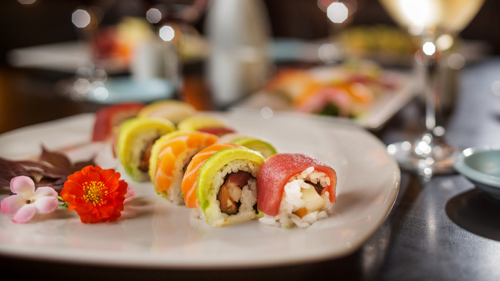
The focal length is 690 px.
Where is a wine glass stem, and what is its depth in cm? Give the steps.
Location: (431, 90)
Edge pixels: (431, 54), (431, 133)
Span in the image = 133 − 54 = 79 px
Real span ≈ 6.6 cm
Distance = focal length × real span / span in the image = 690 × 6.6 / 79 = 57.6 cm
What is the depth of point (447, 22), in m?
0.538
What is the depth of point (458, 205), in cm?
47.6
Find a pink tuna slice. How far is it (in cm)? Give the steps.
Location: (282, 176)
Edge pixels: (257, 190), (325, 164)
Span in the image = √((325 − 257)² + (190 − 164)²) = 73 px
Real span ≈ 4.6 cm
Distance = focal length × real span / span in the image = 690 × 4.6 / 73 = 43.5 cm
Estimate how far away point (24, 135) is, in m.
0.629
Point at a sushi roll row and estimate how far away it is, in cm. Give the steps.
Location: (225, 172)
Edge pixels: (117, 139), (333, 203)
Span in the image = √((333 − 117)² + (203 − 139)²) = 225 px
Real span ≈ 14.5 cm
Distance = focal length × real span / span in the image = 690 × 14.5 / 225 = 44.5 cm
